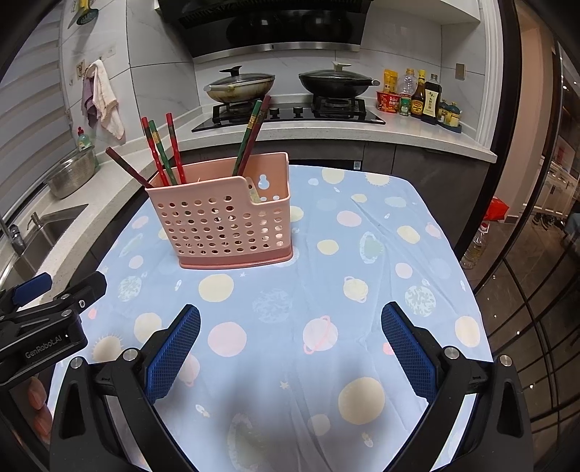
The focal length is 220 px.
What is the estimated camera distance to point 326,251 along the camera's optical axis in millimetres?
345

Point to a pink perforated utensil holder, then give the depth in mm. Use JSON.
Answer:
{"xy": [221, 225], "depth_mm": 278}

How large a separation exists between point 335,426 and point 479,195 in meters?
1.12

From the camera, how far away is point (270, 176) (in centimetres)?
30.1

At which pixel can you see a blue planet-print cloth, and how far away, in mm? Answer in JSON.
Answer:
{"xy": [344, 290], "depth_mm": 292}

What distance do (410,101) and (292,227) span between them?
104.8cm

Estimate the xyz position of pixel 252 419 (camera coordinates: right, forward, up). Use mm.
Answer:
(-40, 178, -181)

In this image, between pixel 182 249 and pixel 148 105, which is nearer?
pixel 182 249

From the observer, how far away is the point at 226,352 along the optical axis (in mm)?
235

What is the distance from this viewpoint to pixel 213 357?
22.9 centimetres

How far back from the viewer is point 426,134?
0.67 m

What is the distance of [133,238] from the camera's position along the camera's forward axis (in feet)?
1.27

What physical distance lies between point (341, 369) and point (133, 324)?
0.945 feet

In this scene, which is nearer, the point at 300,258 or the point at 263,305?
the point at 263,305

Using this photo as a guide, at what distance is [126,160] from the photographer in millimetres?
633

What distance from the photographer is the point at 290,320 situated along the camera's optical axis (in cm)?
26.5

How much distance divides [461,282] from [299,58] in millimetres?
1239

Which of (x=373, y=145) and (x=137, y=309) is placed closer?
(x=137, y=309)

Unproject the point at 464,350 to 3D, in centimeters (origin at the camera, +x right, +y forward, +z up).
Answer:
(22.9, 20.7, -14.1)
